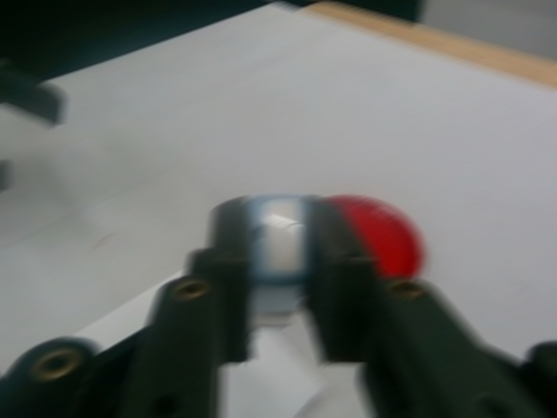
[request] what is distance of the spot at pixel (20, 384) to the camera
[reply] 4.9 centimeters
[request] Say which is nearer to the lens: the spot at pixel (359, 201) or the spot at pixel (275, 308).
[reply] The spot at pixel (275, 308)
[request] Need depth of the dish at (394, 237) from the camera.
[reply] 22.1 centimeters
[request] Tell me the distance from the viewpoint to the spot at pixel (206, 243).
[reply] 23.9 centimeters
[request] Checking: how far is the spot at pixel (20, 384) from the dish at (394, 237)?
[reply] 19.9 centimeters
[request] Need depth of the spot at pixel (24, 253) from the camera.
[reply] 23.6 centimeters
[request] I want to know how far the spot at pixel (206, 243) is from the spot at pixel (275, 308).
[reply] 14.8 centimeters
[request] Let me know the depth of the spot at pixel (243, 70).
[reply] 40.9 centimeters
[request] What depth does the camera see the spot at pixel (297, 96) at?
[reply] 36.4 centimeters
